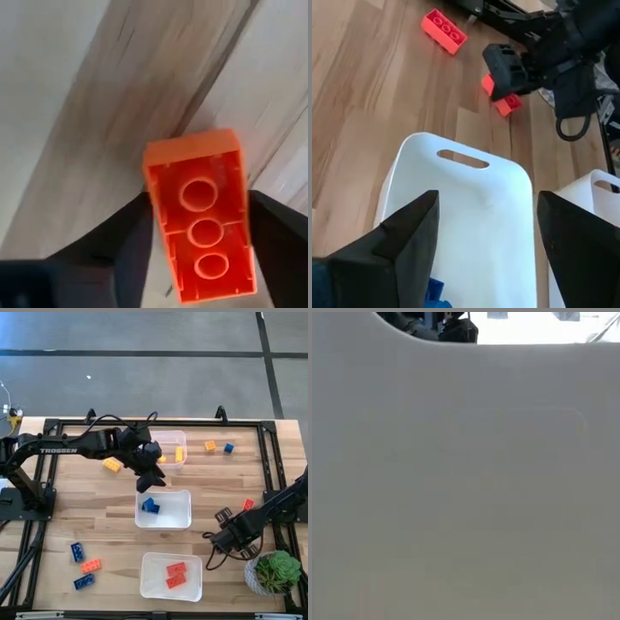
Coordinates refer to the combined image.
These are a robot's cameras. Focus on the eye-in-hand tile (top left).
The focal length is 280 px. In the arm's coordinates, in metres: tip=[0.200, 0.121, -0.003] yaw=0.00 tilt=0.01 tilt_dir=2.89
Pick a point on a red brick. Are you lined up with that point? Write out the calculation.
Red brick: pixel (199, 224)
Spot straight below the gripper: (202, 202)
Gap right in the picture ≈ -0.001 m
Gap up in the picture ≈ -0.004 m
Picture right, in the arm's axes = (cos(yaw), sin(yaw)) = (cos(0.00), sin(0.00)) = (1.000, 0.000)
Picture up, in the arm's axes = (-sin(yaw), cos(yaw)) = (0.000, 1.000)
Move = gap right × picture right + gap up × picture up = -0.001 × (1.000, 0.000) + (-0.004) × (0.000, 1.000) = (-0.001, -0.004) m
Target = tip + move = (0.200, 0.121) + (-0.001, -0.004) = (0.199, 0.117) m
Length of the move = √((-0.001)² + (-0.004)²) = 0.004 m
Lined up (within 0.02 m)? 0.004 < 0.02, so yes
